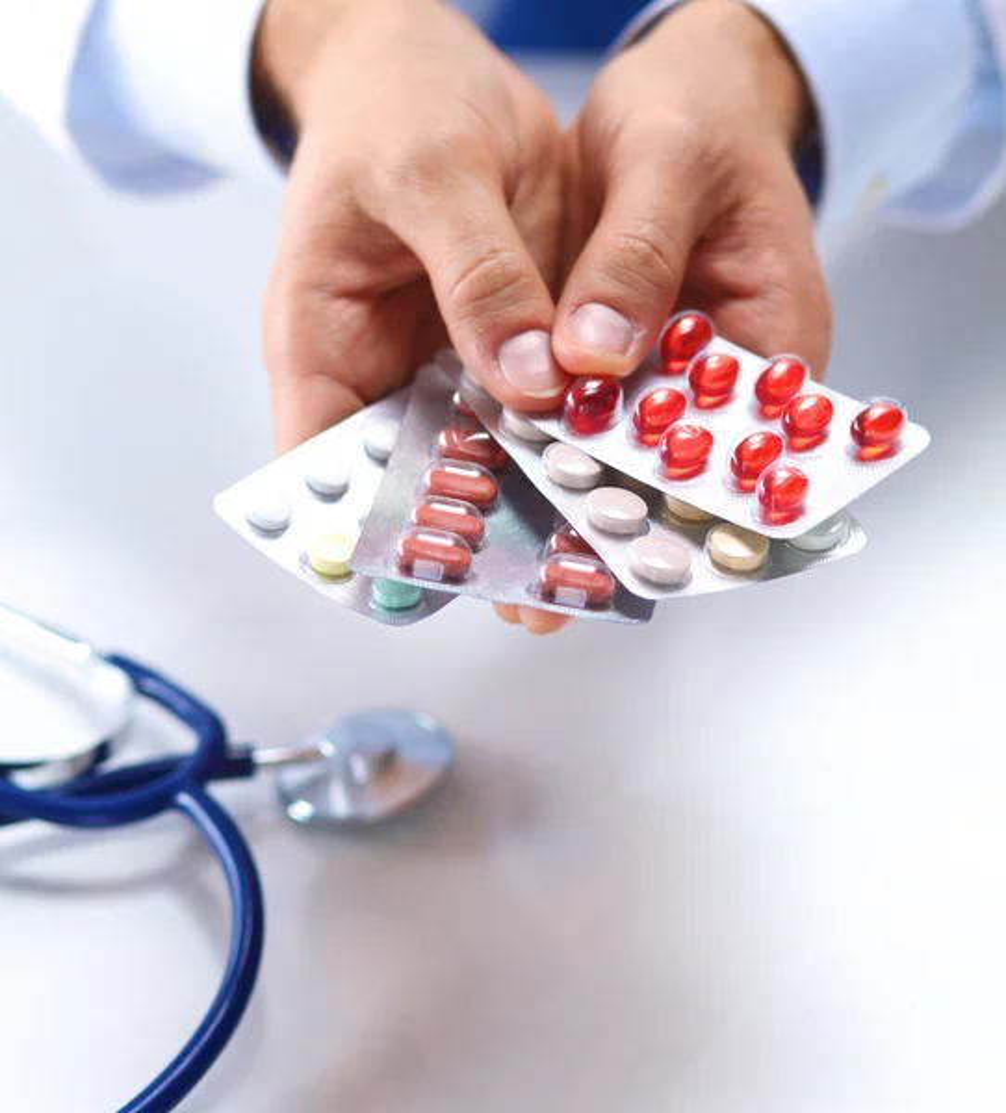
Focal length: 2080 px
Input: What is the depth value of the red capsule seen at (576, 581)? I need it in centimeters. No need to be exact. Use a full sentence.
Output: The estimated depth of the red capsule seen at (576, 581) from the camera is 44 cm.
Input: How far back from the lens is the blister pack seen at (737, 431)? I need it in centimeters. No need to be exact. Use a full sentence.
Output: From the lens, the blister pack seen at (737, 431) is about 48 cm away.
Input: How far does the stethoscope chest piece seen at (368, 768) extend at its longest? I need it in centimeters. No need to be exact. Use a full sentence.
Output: The estimate for the length of the stethoscope chest piece seen at (368, 768) is 4 cm.
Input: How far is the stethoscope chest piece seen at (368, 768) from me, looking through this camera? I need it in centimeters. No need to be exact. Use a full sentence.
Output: The stethoscope chest piece seen at (368, 768) appears at a camera distance of 49 cm.
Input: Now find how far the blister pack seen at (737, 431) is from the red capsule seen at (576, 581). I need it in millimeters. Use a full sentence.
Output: A string stretched from the red capsule seen at (576, 581) to the blister pack seen at (737, 431) would measure 60 mm.
